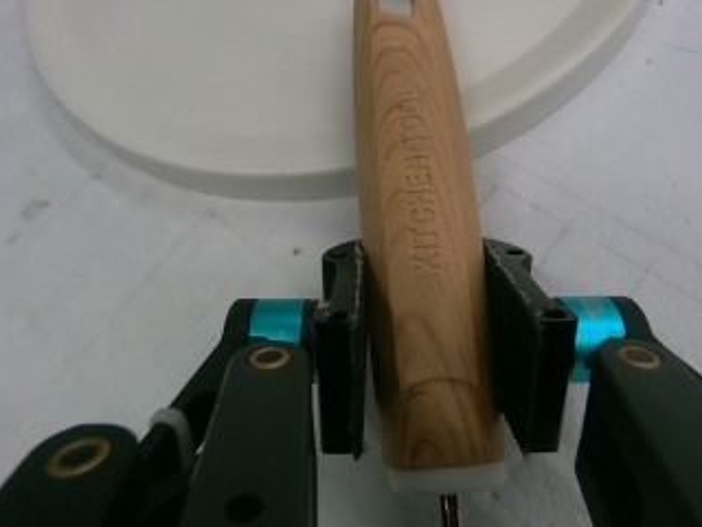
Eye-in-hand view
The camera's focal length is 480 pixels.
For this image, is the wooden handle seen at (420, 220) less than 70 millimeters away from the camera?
No.

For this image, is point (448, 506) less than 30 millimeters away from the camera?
No.

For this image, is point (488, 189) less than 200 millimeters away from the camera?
Yes.

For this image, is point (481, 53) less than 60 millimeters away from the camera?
No.

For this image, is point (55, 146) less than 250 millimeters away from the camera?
Yes.

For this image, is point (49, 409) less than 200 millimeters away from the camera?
Yes.

